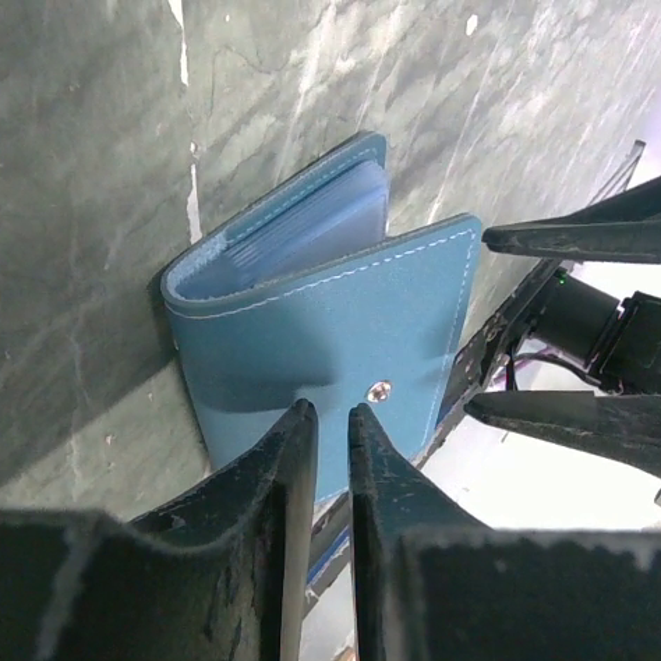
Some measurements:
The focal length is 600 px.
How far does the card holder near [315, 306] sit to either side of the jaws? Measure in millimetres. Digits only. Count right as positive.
-3
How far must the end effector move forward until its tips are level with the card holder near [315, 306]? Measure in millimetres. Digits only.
7
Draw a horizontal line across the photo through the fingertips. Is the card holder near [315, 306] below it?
no
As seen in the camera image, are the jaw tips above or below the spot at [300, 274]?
below
